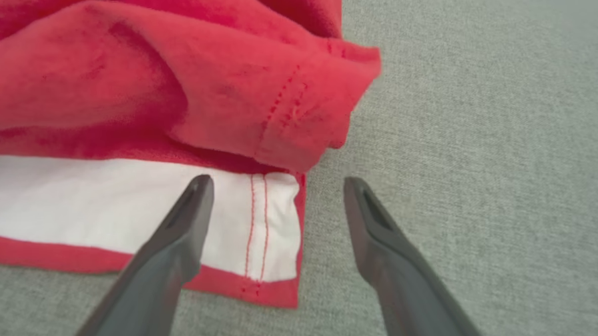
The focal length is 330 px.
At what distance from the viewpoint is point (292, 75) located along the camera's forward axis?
8.7cm

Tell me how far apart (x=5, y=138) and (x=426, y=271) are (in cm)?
14.9

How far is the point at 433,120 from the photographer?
0.166 meters

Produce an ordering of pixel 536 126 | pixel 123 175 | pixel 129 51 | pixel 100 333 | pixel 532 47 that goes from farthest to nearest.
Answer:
1. pixel 532 47
2. pixel 536 126
3. pixel 123 175
4. pixel 129 51
5. pixel 100 333

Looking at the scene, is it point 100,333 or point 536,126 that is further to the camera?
point 536,126

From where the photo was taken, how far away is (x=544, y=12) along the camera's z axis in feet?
0.857

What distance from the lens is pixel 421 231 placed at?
13.3 cm

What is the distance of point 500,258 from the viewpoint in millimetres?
132

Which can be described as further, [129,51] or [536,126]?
[536,126]

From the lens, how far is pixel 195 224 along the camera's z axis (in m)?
0.084

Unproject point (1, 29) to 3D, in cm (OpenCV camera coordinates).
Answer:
(-11.5, -5.4, 11.3)

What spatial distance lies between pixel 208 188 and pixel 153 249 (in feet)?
0.092

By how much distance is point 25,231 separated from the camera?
103 mm

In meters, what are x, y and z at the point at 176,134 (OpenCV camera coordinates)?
(-0.044, -0.012, 0.115)

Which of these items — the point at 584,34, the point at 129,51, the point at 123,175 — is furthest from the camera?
the point at 584,34

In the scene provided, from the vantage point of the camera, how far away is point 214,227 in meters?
0.111

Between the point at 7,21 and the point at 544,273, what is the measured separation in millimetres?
228

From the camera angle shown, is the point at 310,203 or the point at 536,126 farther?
the point at 536,126

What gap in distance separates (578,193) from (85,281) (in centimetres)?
20.5

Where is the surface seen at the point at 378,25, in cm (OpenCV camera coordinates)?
(4.9, -8.8, 20.7)

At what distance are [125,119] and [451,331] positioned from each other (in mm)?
111

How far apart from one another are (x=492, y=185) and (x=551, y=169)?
35 millimetres

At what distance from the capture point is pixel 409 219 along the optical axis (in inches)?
5.30
